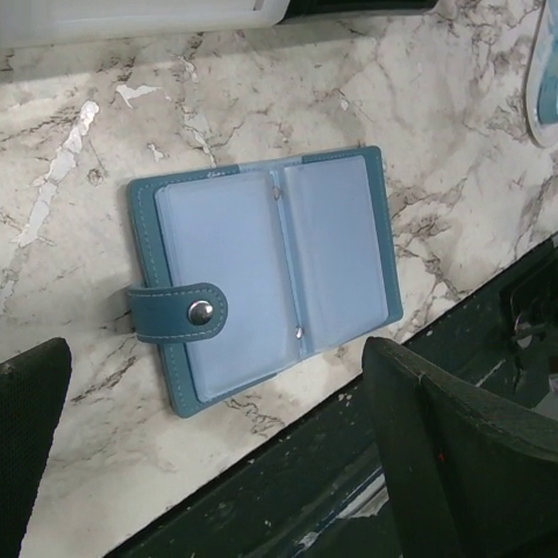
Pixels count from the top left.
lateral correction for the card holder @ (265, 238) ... right
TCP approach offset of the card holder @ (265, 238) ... 9 cm
